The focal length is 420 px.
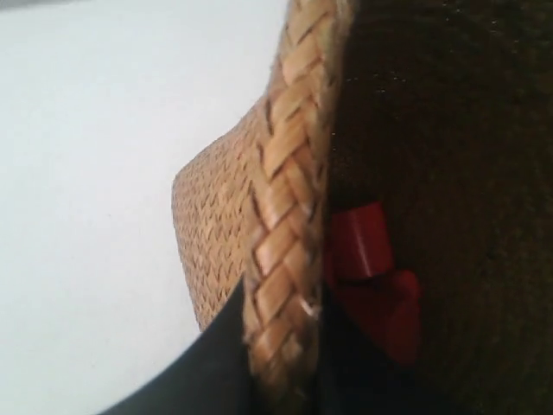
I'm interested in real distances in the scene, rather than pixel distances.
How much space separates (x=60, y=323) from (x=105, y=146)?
0.186 metres

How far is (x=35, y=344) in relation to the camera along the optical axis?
32.8 cm

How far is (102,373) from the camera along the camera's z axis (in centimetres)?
32.3

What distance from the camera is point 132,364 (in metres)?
0.329

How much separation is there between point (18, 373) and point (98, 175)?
186 millimetres

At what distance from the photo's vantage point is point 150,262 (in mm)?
379

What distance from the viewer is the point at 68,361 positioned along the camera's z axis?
324 millimetres

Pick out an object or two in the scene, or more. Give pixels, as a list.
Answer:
- basket (217, 234)

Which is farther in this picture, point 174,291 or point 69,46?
point 69,46

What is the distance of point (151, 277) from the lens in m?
0.371

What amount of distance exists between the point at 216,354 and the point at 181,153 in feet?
1.324

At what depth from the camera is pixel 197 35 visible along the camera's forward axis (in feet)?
1.924

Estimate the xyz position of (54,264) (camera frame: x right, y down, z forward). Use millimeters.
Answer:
(-188, 65, 367)

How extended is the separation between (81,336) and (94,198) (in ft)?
0.430

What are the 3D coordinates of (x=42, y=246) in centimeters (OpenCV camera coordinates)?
(-20.2, 5.1, 37.5)

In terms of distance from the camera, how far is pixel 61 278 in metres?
0.360

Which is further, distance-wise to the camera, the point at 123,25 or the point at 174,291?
the point at 123,25

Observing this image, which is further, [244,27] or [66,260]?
[244,27]
